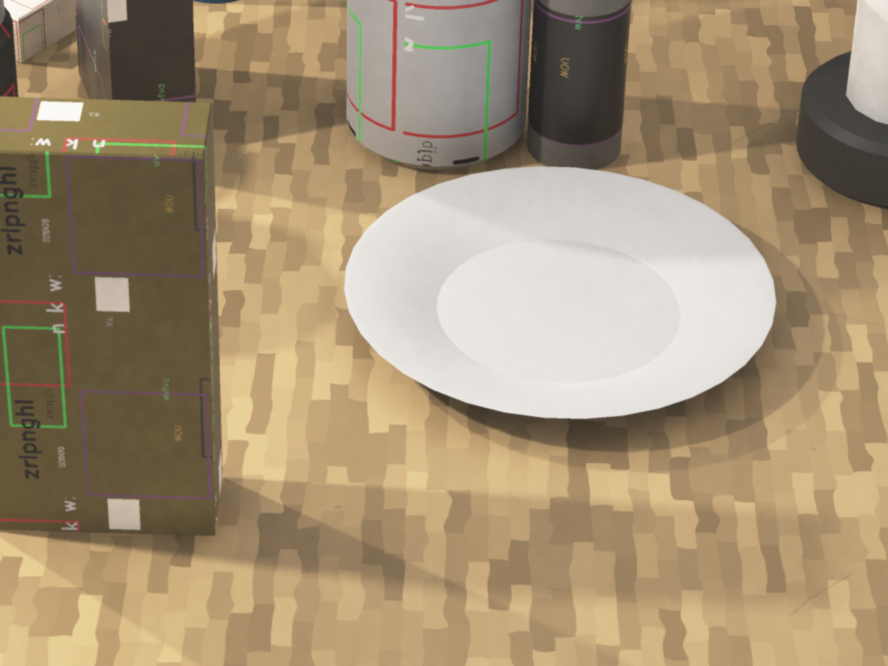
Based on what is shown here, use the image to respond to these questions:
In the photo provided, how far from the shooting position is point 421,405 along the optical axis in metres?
1.253

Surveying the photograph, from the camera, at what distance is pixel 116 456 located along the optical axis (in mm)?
1156

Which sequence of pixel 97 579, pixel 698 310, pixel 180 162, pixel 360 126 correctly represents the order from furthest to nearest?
1. pixel 360 126
2. pixel 698 310
3. pixel 97 579
4. pixel 180 162

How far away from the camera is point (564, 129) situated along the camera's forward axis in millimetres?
1387

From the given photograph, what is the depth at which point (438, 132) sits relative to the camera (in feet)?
4.526

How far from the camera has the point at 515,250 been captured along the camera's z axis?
4.396ft

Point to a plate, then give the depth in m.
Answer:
[559, 292], 1.314 m

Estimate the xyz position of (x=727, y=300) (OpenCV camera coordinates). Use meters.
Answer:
(0.126, -0.015, 1.299)

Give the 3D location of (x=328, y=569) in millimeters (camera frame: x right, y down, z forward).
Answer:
(-46, 94, 1166)

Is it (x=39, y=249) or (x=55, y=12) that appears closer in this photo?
(x=39, y=249)

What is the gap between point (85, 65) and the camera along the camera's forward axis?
1.435 meters

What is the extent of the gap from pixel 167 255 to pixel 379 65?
0.972 ft

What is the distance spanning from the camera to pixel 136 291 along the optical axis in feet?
3.636

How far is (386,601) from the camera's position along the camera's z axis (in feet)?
3.778

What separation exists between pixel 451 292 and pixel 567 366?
0.073m

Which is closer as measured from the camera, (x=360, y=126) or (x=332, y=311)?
(x=332, y=311)

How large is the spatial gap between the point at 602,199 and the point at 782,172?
101 millimetres

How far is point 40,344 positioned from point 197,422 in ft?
0.227
